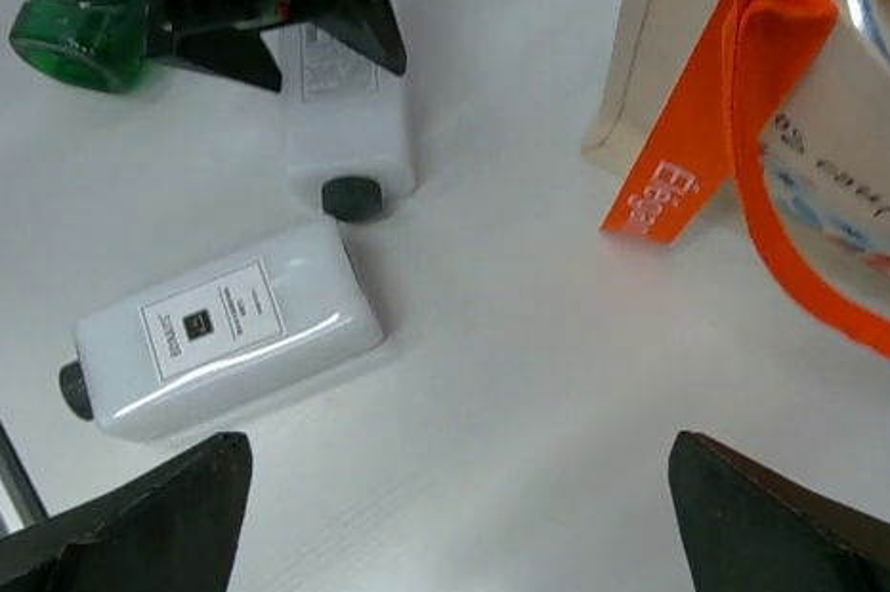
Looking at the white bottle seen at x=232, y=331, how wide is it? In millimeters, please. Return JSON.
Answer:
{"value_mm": 81}
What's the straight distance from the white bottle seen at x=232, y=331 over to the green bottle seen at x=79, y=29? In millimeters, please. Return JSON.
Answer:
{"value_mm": 235}
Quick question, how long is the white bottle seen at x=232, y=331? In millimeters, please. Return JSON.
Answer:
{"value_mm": 177}
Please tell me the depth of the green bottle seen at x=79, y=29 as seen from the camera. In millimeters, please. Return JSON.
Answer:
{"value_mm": 471}
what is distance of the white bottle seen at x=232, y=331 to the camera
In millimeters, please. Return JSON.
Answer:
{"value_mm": 412}
